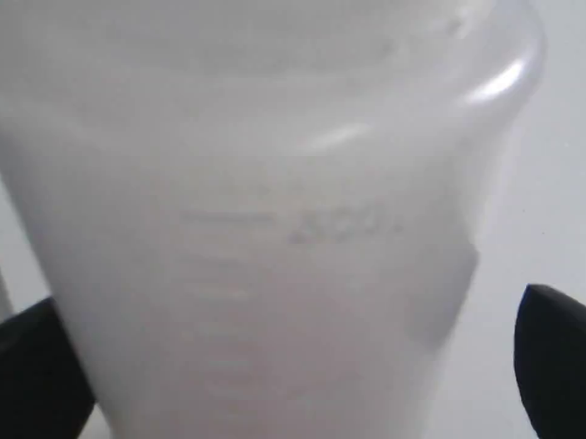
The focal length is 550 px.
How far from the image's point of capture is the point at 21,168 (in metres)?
0.265

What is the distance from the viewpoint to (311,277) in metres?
0.221

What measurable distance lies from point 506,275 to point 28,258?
19.4cm

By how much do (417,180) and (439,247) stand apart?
0.048 m

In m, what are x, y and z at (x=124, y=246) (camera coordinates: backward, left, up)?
(-0.231, 0.070, -0.011)

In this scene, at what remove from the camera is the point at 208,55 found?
0.967 feet

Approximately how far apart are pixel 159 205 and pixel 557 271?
0.176 meters

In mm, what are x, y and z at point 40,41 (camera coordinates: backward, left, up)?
(-315, 144, 102)

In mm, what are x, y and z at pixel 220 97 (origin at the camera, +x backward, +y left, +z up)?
(-285, 38, 64)

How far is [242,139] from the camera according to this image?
27.5 centimetres

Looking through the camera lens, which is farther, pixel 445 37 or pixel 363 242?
pixel 445 37

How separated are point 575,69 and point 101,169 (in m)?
0.320

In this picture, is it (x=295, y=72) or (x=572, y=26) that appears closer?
(x=295, y=72)

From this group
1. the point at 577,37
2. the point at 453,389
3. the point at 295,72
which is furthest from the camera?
the point at 577,37

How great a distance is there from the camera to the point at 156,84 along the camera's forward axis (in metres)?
0.287

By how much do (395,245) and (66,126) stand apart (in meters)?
0.176

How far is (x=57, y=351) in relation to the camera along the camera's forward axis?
9.3cm

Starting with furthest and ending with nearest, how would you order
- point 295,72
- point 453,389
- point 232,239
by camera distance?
point 295,72 → point 232,239 → point 453,389

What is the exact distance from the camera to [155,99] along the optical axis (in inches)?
11.15

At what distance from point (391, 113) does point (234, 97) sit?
0.092m

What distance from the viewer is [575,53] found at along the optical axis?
39.3cm

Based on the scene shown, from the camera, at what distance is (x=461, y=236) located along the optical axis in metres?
0.244
